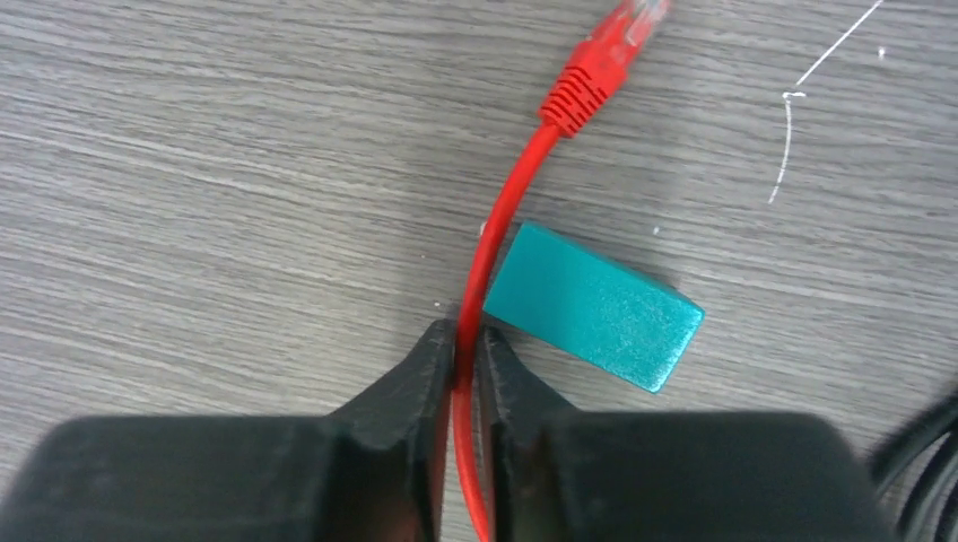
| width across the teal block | 25 mm |
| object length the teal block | 49 mm |
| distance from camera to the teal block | 121 mm |
